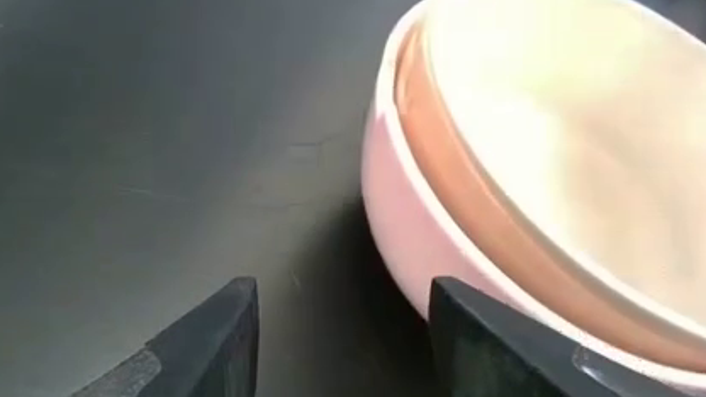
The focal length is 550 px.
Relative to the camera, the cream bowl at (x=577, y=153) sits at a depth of 26.9cm.
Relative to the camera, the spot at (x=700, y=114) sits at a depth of 25.6cm.
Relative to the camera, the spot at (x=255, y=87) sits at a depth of 29.4cm.
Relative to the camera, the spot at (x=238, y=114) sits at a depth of 28.0cm.
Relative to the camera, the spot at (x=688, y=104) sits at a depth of 25.8cm.
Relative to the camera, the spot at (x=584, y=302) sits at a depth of 16.1cm.
